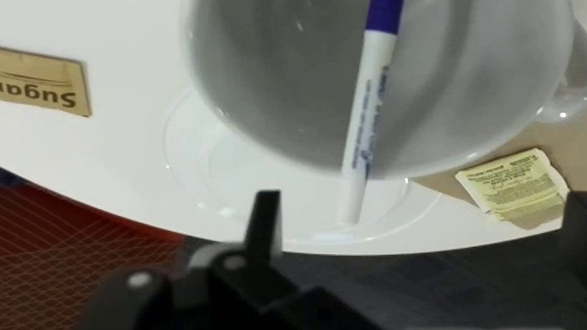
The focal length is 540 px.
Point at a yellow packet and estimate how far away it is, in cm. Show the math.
Location: (515, 186)
Opposite edges: (473, 200), (559, 173)
Apparent span = √((559 - 473)² + (200 - 173)²) = 90 px
Physical span ≈ 5.6 cm
Distance = focal length · physical span / apparent span = 540 · 5.6 / 90 = 33.6 cm
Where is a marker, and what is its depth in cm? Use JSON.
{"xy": [383, 43], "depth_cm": 18.8}
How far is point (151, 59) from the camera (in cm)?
29.7
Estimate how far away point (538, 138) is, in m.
0.311
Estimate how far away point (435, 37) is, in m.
0.234
